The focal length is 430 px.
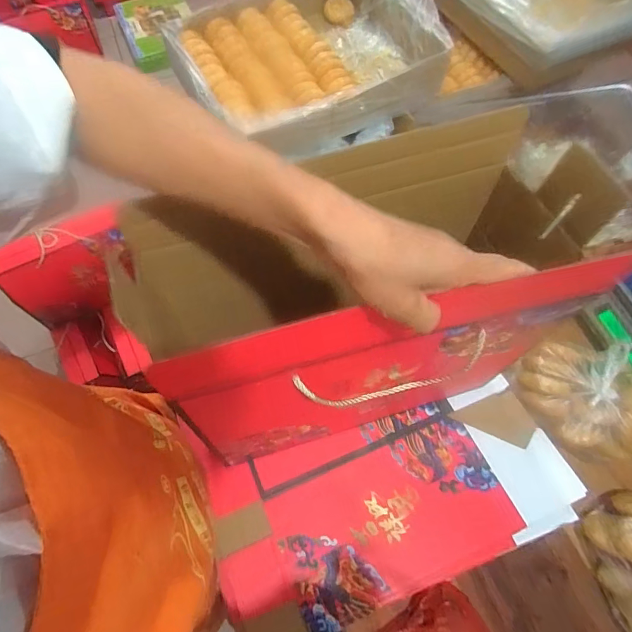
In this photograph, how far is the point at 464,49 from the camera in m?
1.02

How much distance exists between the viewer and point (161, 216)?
0.33 m

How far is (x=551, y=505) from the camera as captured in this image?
1.691ft

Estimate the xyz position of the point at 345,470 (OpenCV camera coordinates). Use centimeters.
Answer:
(3.3, 18.7, 52.1)

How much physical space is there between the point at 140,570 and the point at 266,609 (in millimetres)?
260

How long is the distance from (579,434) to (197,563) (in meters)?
0.55

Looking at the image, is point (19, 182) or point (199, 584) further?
point (199, 584)

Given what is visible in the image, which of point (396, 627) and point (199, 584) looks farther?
point (396, 627)

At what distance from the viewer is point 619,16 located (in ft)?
2.93

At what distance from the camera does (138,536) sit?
26.2cm

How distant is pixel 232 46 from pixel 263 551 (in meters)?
0.86

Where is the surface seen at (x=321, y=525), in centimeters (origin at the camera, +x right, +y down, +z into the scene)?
(0.4, 23.9, 49.2)

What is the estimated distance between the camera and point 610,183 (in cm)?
33.1

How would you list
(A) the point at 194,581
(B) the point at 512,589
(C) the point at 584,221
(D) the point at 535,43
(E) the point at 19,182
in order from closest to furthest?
(E) the point at 19,182 → (A) the point at 194,581 → (C) the point at 584,221 → (B) the point at 512,589 → (D) the point at 535,43

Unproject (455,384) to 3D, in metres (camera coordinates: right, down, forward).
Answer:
(0.171, 0.085, 0.549)

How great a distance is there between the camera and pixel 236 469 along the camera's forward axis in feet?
1.69

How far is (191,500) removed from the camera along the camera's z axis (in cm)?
38.5

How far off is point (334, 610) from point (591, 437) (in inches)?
16.66

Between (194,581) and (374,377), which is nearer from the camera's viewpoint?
(194,581)

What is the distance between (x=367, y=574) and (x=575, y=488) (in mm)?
263

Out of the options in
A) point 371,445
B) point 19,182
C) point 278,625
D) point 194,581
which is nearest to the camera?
point 19,182

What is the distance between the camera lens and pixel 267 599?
456 millimetres

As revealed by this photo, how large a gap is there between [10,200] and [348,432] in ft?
1.43
